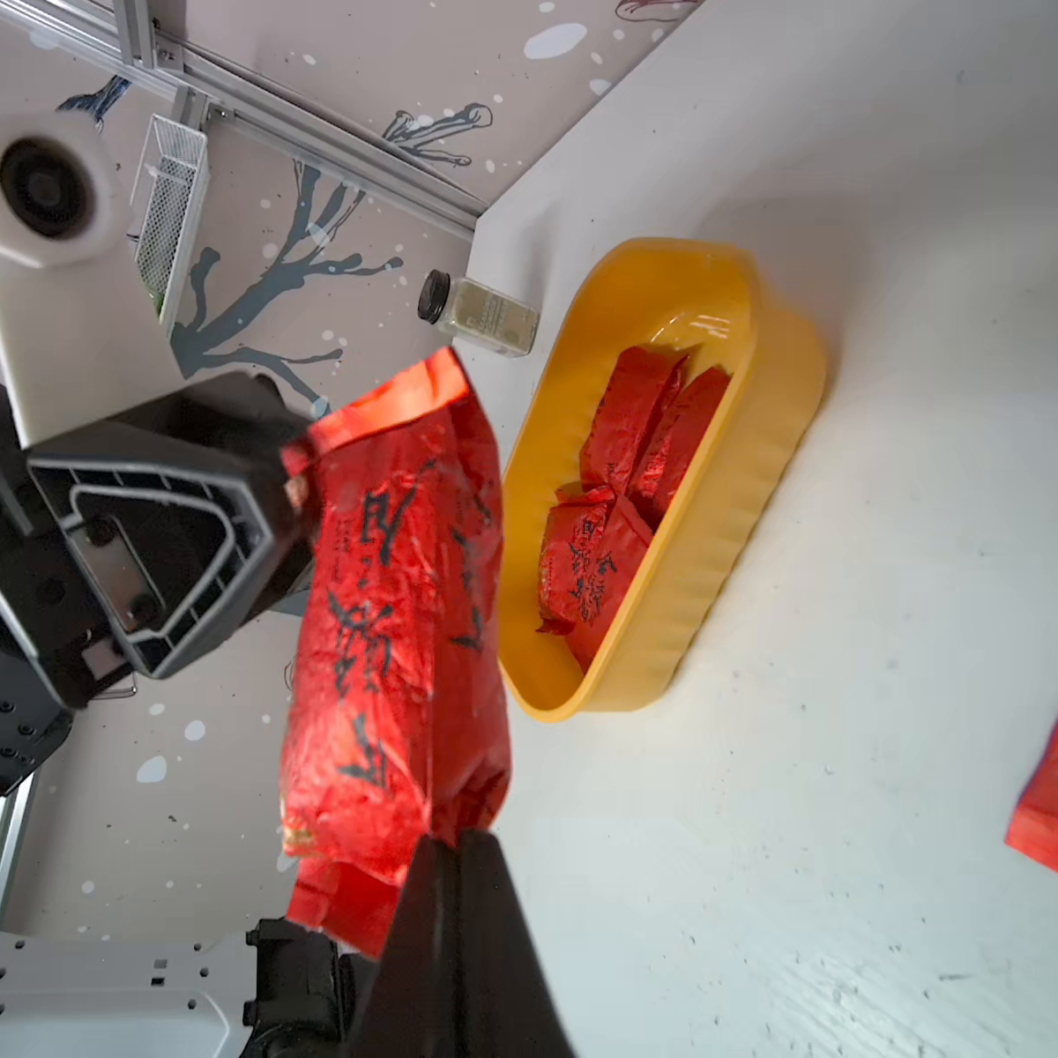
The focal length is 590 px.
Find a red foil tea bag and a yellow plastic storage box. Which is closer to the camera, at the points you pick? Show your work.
Red foil tea bag: at (398, 758), depth ~ 9.4 cm
Yellow plastic storage box: at (680, 295), depth ~ 35.7 cm
Compare the depths: 9.4 < 35.7
Closer: red foil tea bag
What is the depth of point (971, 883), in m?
0.20
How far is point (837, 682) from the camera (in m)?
0.25
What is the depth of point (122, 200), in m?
0.17
